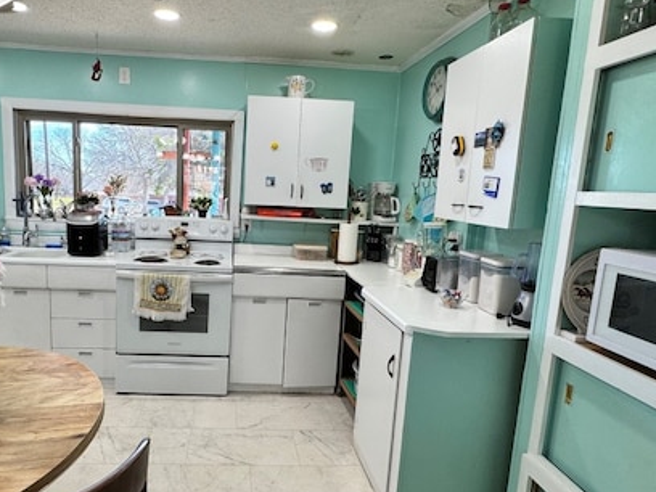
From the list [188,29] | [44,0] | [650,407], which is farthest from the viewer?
[188,29]

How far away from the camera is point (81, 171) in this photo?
3076mm

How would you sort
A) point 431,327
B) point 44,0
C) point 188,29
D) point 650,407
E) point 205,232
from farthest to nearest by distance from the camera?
point 205,232, point 188,29, point 44,0, point 431,327, point 650,407

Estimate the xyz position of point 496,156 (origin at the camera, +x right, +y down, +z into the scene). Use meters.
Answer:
(0.69, -0.38, 1.94)

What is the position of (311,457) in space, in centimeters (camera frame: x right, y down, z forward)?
(-11, 116, 225)

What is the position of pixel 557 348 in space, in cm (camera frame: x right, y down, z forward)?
(79, 37, 163)

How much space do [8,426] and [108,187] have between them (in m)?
2.49

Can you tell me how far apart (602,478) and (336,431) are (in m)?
1.41

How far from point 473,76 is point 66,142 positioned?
2.93m

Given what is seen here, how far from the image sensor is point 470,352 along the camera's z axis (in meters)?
1.80

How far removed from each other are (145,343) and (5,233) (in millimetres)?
1567

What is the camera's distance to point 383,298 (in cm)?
214

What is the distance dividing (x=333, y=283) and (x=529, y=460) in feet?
4.92

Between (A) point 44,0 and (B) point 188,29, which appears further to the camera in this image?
(B) point 188,29

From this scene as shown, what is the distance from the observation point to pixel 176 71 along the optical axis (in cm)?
310

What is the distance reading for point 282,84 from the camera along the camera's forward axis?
3.28 m

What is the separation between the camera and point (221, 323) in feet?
8.94

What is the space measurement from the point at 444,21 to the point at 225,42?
1.43 m

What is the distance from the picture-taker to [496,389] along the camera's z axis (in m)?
1.85

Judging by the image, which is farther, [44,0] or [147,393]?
[147,393]

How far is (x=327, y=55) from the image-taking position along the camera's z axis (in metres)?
3.17

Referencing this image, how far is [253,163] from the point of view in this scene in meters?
3.03

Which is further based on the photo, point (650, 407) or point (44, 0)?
point (44, 0)
